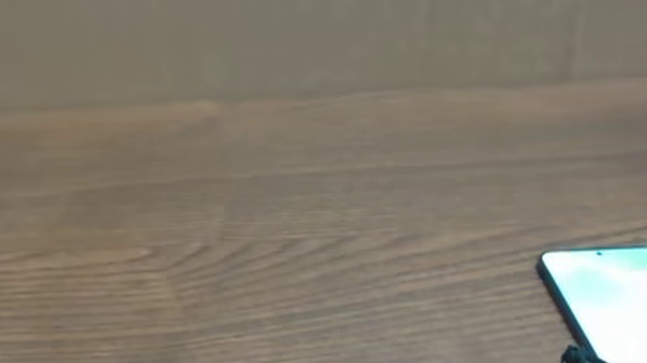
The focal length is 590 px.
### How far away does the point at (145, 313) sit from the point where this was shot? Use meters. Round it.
0.34 meters

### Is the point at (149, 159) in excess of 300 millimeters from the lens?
yep

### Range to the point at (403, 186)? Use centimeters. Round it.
46 centimeters

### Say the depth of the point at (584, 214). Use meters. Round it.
0.43 meters

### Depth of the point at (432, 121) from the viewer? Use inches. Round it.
22 inches

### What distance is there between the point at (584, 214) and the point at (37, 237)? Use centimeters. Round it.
39 centimeters

